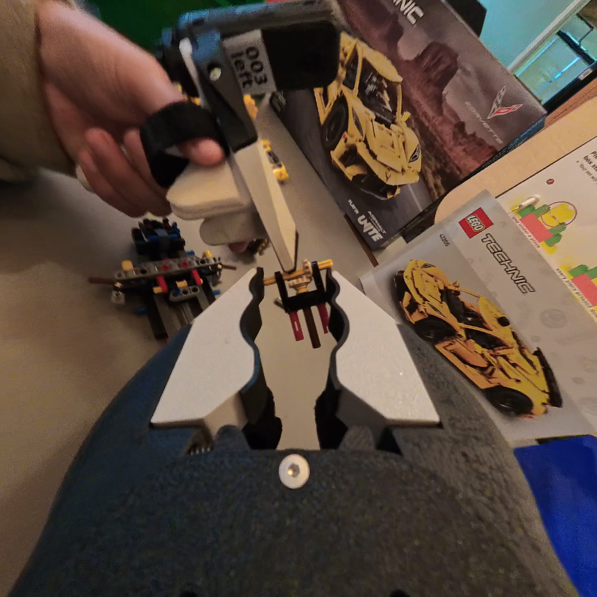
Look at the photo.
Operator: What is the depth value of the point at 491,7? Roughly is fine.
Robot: 2.76 m
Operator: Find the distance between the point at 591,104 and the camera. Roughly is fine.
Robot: 0.28 m
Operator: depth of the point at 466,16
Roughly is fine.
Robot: 1.25 m
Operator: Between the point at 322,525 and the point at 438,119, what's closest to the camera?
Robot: the point at 322,525
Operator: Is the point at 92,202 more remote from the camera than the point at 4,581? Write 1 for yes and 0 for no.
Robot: 1
